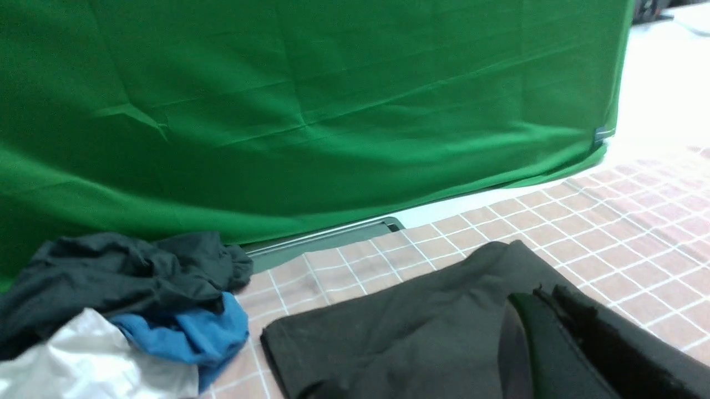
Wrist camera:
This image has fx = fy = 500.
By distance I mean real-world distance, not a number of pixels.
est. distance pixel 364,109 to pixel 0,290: 490 millimeters
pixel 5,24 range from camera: 480 millimeters
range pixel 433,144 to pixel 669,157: 438 millimeters
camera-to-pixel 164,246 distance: 571 millimeters
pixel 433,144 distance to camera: 723 millimeters
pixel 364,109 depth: 658 millimeters
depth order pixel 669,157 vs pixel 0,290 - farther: Pixel 669,157
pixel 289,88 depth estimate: 611 millimeters
